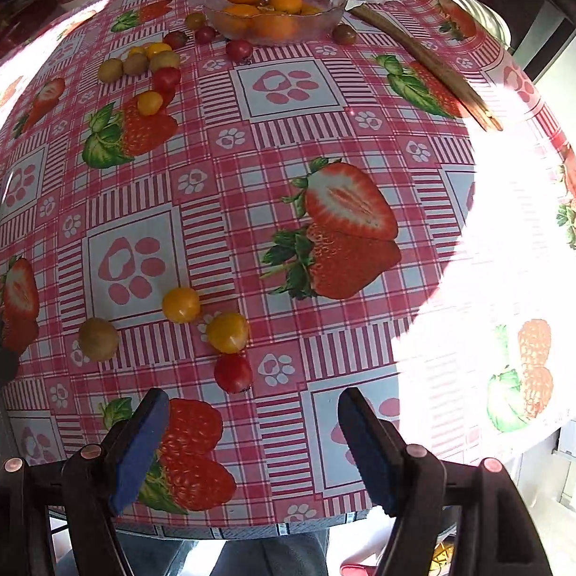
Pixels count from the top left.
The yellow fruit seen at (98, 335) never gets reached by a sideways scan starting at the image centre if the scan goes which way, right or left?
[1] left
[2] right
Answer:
2
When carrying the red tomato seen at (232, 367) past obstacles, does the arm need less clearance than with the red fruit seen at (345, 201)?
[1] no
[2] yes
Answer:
2
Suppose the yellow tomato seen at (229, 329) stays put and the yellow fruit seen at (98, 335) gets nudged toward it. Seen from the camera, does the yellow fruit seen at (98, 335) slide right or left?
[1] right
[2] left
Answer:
1
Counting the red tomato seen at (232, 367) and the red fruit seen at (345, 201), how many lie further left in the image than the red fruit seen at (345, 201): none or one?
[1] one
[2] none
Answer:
1
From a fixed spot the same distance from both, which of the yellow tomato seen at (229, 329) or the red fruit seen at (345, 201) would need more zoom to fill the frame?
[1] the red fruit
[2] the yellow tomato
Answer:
2
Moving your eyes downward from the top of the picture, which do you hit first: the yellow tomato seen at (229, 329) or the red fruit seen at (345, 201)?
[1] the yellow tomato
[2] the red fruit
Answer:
2
